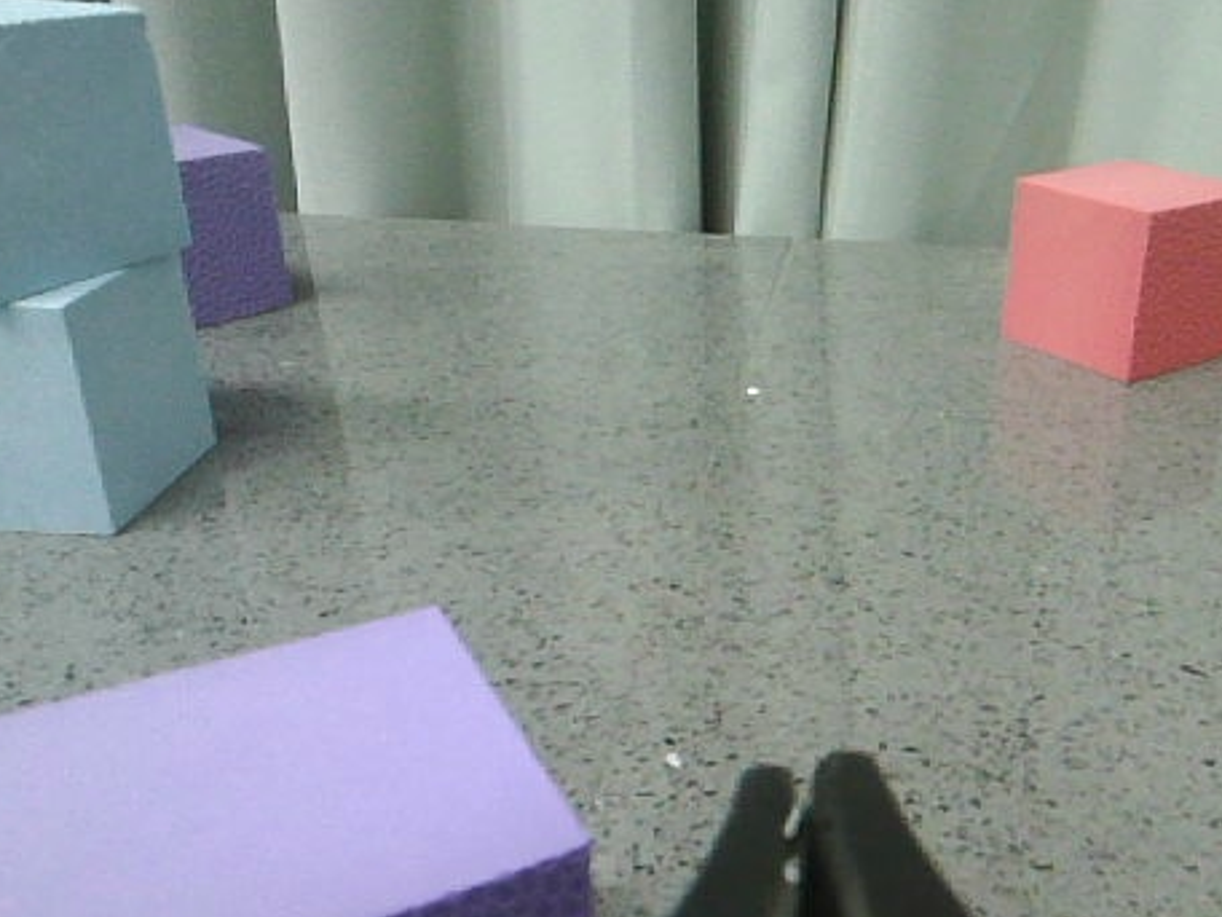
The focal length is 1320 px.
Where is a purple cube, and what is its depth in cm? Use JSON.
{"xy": [234, 261], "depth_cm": 48.7}
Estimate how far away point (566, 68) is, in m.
0.607
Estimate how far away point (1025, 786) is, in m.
0.256
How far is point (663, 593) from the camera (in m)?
0.319
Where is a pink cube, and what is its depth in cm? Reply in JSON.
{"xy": [1132, 250], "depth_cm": 44.0}
